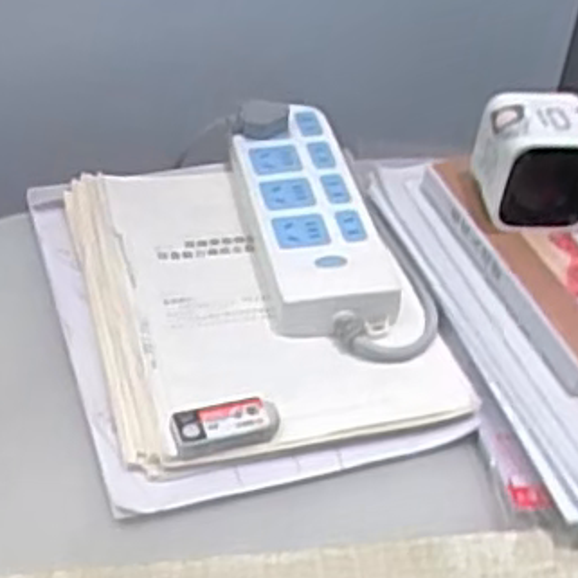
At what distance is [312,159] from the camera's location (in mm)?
721

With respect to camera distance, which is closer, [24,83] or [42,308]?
[42,308]

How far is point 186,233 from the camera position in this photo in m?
0.681

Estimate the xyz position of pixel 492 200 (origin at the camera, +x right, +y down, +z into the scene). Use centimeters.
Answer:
(12.2, -5.3, 61.8)

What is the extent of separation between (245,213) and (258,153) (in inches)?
2.18

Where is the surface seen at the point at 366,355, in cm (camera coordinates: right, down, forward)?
(4.6, 4.0, 60.0)

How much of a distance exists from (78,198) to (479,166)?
27.3 cm

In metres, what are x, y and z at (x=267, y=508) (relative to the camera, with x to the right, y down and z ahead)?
(-0.011, 0.117, 0.533)

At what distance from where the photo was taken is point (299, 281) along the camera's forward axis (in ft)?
2.037

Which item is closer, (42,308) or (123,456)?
(123,456)

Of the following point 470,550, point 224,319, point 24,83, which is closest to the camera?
point 470,550

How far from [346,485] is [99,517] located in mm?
135

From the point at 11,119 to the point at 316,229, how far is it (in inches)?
17.76

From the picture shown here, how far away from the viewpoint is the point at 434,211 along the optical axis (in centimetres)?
68.2

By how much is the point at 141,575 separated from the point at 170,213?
283 millimetres

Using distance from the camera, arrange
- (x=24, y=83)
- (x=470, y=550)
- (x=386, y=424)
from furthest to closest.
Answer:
(x=24, y=83) → (x=386, y=424) → (x=470, y=550)

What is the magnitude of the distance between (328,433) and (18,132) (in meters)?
0.569

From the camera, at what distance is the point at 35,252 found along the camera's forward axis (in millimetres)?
673

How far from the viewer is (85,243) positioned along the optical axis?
26.26 inches

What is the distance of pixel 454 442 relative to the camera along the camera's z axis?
1.853ft

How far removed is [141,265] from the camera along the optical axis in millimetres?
660

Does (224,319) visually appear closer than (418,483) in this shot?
No

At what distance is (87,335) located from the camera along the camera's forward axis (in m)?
0.619
